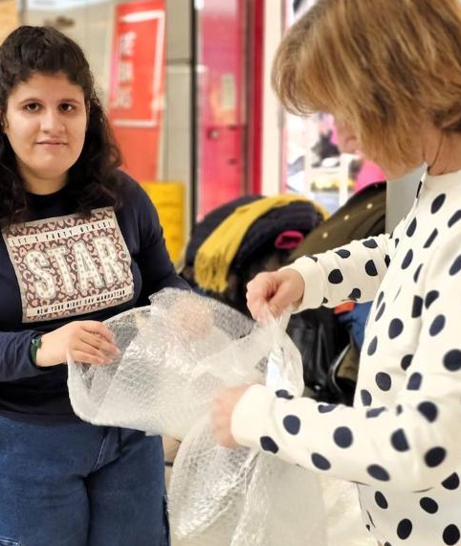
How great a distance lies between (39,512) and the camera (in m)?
1.68

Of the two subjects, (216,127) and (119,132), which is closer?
(216,127)

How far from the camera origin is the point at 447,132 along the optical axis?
115cm

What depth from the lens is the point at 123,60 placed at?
26.7 ft

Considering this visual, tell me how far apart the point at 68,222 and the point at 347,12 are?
2.59ft

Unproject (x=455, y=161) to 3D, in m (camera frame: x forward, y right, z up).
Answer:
(1.17, 0.27, 0.13)

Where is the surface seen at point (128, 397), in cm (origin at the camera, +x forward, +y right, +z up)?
(157, -17, -20)

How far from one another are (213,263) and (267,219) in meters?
0.26

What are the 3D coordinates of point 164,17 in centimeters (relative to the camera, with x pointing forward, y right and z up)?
(748, -51, 197)

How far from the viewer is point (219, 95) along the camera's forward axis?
6948 mm

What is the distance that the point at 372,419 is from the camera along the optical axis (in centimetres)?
107

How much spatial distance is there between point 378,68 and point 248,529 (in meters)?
0.78

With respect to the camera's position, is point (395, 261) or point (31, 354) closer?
point (395, 261)

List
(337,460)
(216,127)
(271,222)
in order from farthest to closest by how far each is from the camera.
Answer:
(216,127) → (271,222) → (337,460)

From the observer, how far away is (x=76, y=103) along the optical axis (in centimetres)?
174

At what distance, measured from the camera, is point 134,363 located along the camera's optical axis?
160 cm

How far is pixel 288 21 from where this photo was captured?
6694 mm

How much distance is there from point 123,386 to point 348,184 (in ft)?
15.0

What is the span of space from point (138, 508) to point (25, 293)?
1.52ft

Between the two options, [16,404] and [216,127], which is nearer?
[16,404]

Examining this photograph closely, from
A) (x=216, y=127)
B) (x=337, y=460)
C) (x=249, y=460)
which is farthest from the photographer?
(x=216, y=127)

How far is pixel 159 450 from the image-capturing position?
6.11ft

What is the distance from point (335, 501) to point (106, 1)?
6.60 metres
